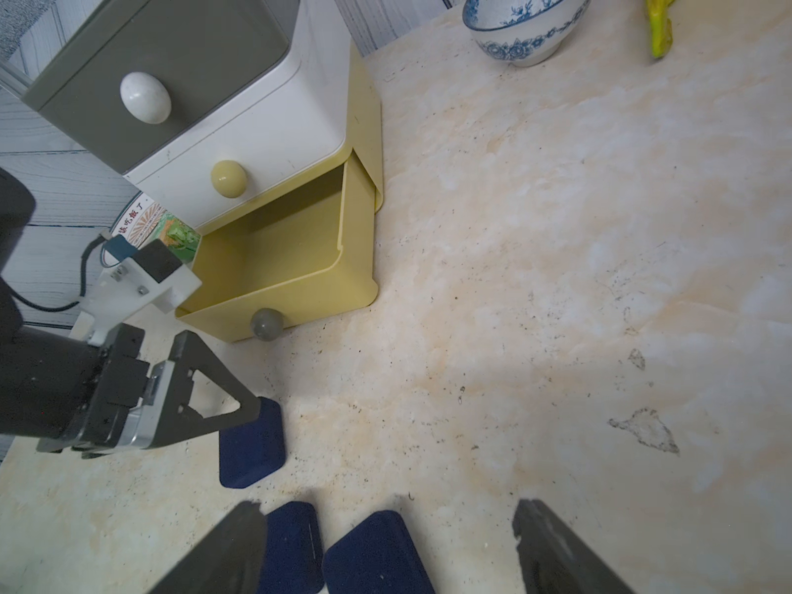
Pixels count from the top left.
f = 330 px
**The grey knob seen at [268, 318] sideways from the fingers: how far?
A. left: 108 millimetres
B. right: 108 millimetres**
A

**what sideways move puts the gripper in line with the pulled-out yellow plastic drawer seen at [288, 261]?
A. right: 115 millimetres
B. left: 115 millimetres**
B

**How far past the fingertips, in the pointing direction, is the grey knob seen at [268, 318]?
A. 195 millimetres
B. 96 millimetres
C. 48 millimetres**
A

**What forward distance along the gripper's axis separates the fingertips from the pulled-out yellow plastic drawer?
A. 581 millimetres
B. 290 millimetres
C. 72 millimetres
D. 145 millimetres**
B

